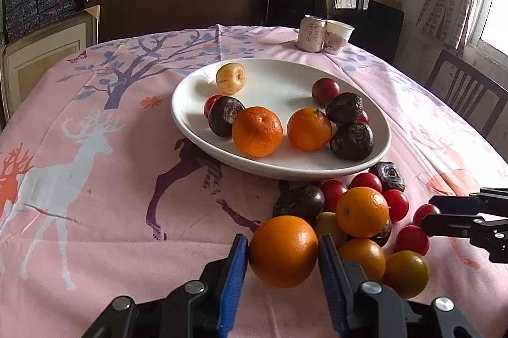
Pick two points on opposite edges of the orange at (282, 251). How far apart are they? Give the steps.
Actual size ≈ 3.8 cm
Edge pixels: (280, 288), (286, 215)
Size in pixels = √((286 − 280)² + (288 − 215)²) = 73 px
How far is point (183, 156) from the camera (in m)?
0.229
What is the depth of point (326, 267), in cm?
10.4
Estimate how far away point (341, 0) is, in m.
1.098
